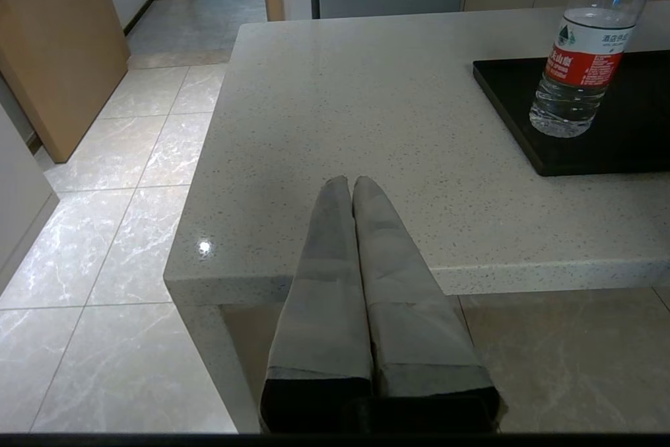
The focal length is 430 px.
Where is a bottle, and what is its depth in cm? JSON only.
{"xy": [602, 13], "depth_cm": 40.1}
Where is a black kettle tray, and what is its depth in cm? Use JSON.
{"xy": [634, 142], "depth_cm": 47.3}
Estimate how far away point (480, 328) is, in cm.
125.8
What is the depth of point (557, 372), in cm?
114.8
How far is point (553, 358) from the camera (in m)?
1.18
